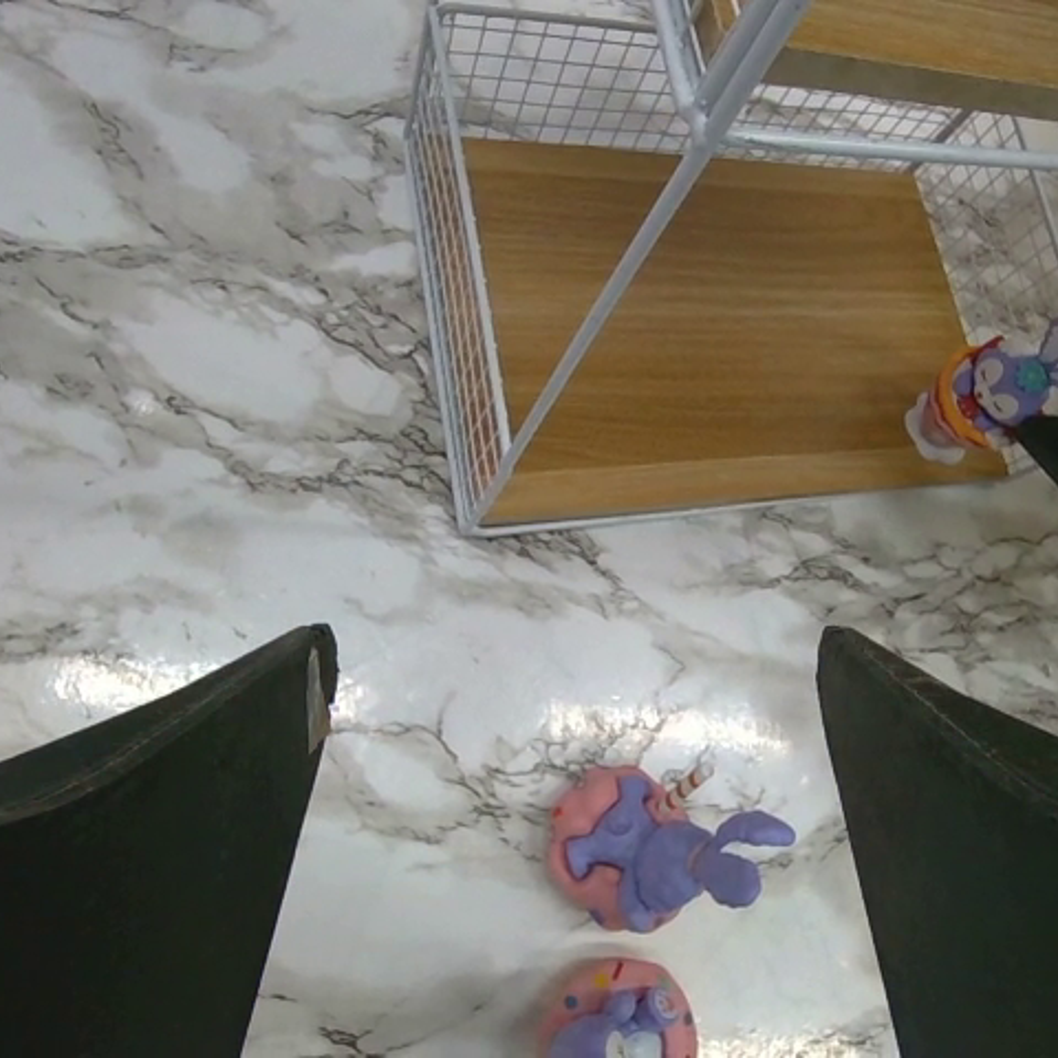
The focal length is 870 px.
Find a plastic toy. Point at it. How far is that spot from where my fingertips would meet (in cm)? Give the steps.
Where the fingertips would meet: pixel (572, 648), depth ≈ 14.9 cm
Plastic toy: pixel (620, 1008), depth ≈ 30.6 cm
Ahead = object depth − fingertip depth = 30.6 − 14.9 = 15.7 cm
Right of the fingertips ≈ 1.0 cm
Down from the fingertips ≈ 14.9 cm
Straight-line distance = √(ahead² + right² + down²) = √(15.7² + 1.0² + 14.9²) = 21.7 cm
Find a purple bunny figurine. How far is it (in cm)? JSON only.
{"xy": [1012, 386], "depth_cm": 38.5}
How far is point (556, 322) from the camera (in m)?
0.39
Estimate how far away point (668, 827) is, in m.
0.32
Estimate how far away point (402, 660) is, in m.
0.34
